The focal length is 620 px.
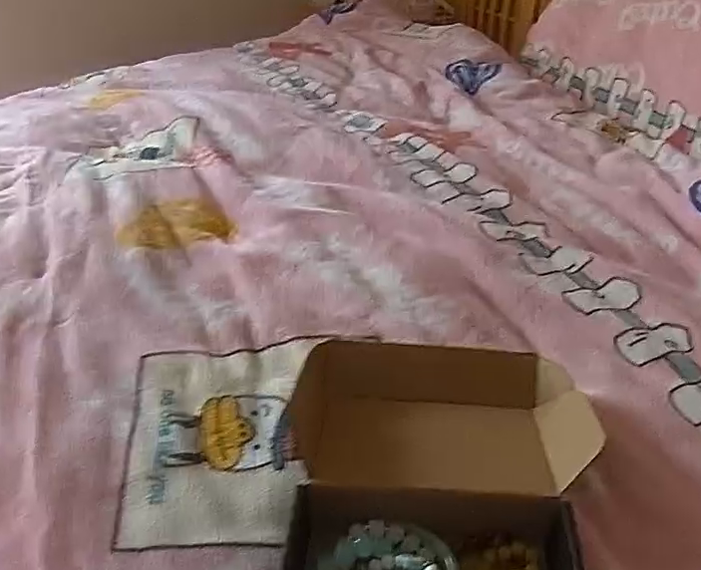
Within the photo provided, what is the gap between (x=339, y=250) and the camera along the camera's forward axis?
55.8cm

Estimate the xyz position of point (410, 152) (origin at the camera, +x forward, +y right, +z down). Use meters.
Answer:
(0.739, 0.071, -0.164)

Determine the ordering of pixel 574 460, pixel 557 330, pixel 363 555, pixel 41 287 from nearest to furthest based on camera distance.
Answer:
pixel 363 555 < pixel 574 460 < pixel 557 330 < pixel 41 287

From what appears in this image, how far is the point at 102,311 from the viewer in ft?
1.62

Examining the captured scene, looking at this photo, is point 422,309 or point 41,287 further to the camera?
point 41,287

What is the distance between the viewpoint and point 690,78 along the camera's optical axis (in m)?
0.80

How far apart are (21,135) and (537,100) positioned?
2.789 ft

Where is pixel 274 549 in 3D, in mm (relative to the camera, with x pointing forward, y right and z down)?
(307, -42, 141)

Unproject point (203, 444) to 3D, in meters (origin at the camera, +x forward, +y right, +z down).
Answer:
(0.374, -0.094, 0.099)

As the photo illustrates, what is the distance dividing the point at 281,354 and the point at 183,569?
188 mm

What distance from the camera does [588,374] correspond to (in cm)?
42.6

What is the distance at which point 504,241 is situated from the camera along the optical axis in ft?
1.87

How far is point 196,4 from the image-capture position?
1679 millimetres

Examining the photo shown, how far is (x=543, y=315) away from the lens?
482 millimetres

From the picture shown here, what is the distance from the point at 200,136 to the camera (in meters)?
0.82

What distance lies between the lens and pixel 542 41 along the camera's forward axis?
107.8cm

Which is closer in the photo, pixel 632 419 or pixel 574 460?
pixel 574 460

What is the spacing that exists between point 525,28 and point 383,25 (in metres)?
0.31

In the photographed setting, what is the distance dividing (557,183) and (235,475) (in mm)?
523

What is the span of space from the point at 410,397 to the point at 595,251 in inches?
11.35

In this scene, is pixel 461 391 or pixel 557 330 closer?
pixel 461 391

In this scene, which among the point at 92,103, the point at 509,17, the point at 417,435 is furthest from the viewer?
the point at 509,17

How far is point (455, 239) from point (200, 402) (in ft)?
0.93
